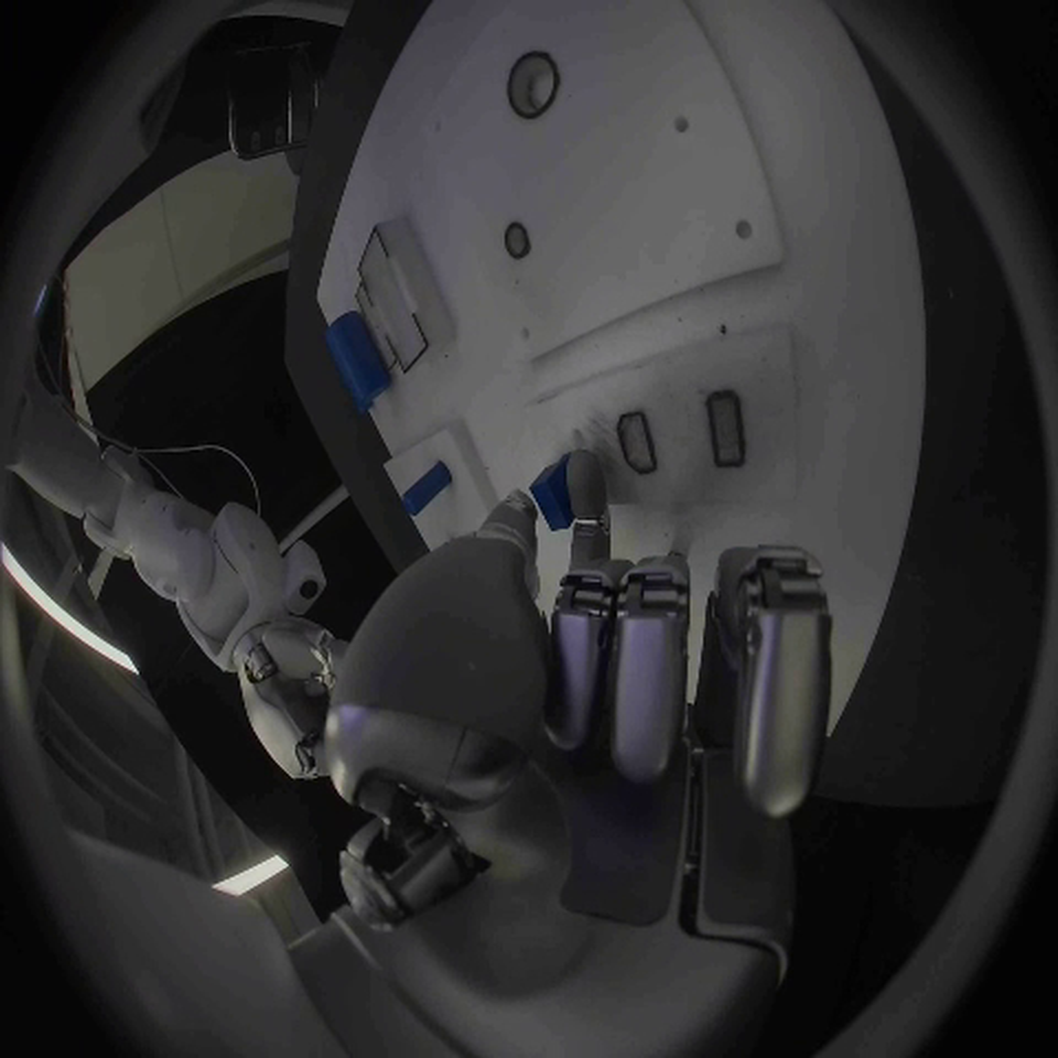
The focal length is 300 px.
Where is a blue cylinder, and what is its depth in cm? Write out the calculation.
Pixel: (439, 474)
Edge pixels: (405, 509), (446, 468)
Apparent span = √((446 − 405)² + (509 − 468)²) = 58 px
Actual span ≈ 3.7 cm
Depth = focal length × actual span / apparent span = 300 × 3.7 / 58 = 19.1 cm
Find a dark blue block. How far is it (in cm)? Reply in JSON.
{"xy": [351, 342], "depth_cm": 18.8}
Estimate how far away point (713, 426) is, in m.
0.096
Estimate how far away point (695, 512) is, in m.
0.129
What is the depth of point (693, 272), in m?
0.073
